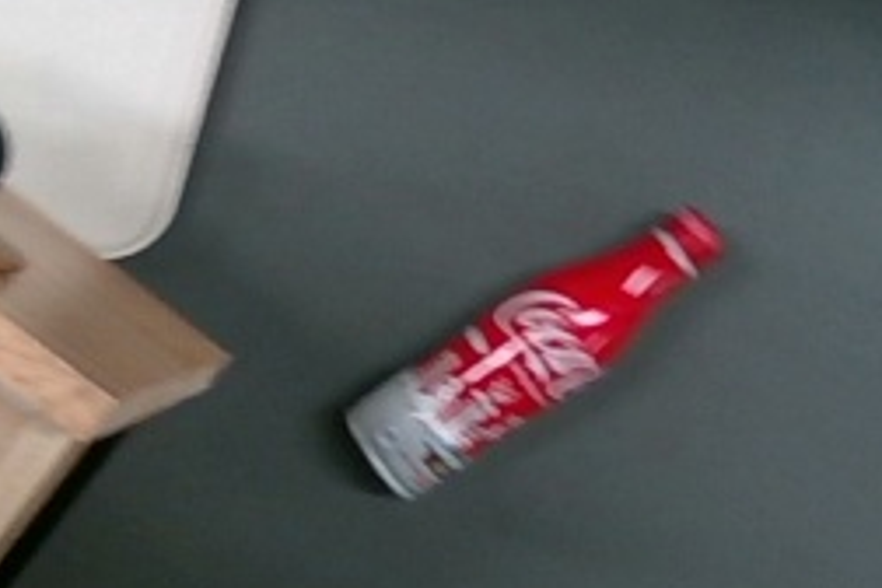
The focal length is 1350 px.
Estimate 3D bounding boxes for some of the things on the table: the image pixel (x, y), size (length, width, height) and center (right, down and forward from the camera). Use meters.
red coca-cola bottle: [558, 334], [0.185, 0.051, 0.051], [0.047, 0.022, 0.626] m

